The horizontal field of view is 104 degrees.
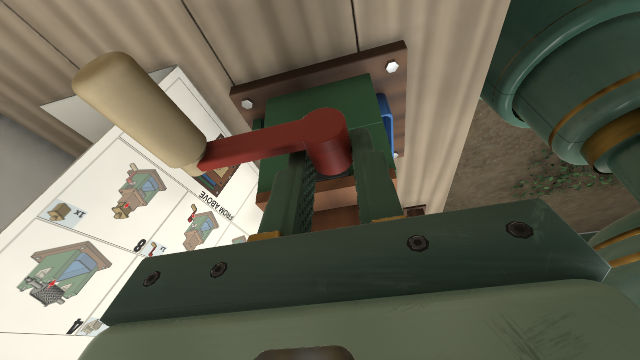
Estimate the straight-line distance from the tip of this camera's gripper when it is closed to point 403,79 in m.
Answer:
0.184

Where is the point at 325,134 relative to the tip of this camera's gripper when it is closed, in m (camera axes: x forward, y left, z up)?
(-0.033, 0.005, 0.003)

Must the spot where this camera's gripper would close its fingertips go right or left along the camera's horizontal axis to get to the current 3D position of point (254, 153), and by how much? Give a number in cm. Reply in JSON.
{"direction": "left", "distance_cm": 4.0}

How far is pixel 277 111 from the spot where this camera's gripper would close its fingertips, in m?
0.149

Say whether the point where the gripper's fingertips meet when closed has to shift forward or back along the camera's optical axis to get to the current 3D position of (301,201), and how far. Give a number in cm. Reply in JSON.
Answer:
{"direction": "back", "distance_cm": 4.3}

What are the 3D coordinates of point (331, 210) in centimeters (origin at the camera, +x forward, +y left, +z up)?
(22.5, -1.0, -2.7)

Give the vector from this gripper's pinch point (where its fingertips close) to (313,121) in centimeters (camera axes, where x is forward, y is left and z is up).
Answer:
(-2.6, 1.1, 1.0)

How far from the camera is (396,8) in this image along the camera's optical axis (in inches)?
9.48

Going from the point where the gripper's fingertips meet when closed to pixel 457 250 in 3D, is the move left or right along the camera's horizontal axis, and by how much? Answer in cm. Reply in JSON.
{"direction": "right", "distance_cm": 2.2}

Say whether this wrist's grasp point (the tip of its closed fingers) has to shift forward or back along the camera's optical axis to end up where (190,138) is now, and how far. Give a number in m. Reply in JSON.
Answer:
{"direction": "back", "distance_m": 0.031}

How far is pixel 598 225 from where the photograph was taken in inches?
113.04

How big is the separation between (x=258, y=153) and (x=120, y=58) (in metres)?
0.062

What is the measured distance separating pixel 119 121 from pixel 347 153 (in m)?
0.099

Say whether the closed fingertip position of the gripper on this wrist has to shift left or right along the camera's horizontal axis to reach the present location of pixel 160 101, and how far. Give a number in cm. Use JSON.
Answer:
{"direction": "left", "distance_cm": 7.4}

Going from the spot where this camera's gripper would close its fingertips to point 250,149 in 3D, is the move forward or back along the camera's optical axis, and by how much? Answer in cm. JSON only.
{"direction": "back", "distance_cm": 2.5}

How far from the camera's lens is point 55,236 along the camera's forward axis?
0.718 feet

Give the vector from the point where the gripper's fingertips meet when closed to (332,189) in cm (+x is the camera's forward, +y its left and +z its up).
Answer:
(4.9, -0.2, -2.6)

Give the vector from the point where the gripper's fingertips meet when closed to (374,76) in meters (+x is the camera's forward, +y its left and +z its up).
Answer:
(0.128, -0.052, 0.095)

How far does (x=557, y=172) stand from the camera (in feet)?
6.131
